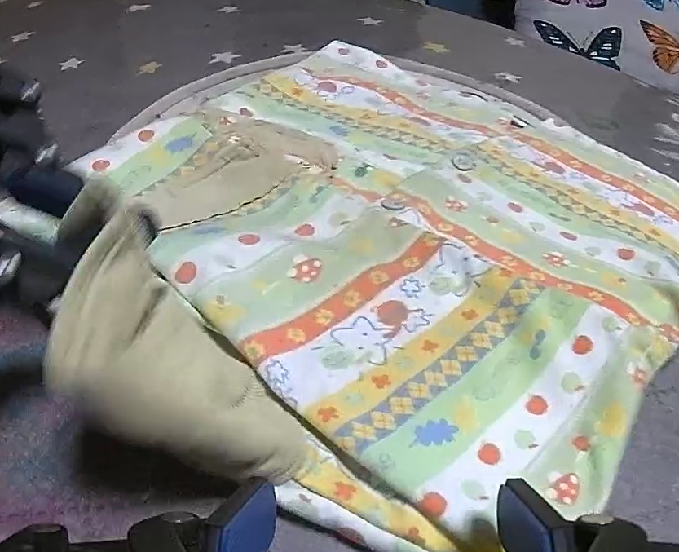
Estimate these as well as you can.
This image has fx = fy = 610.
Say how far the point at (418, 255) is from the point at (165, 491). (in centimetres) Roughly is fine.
14 centimetres
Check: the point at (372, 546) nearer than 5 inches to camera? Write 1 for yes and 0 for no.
0
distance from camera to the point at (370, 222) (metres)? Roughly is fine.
0.28 metres
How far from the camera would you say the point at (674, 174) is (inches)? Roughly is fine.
15 inches
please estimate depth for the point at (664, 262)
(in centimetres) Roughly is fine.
28 centimetres
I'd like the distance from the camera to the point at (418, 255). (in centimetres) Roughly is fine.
26 centimetres
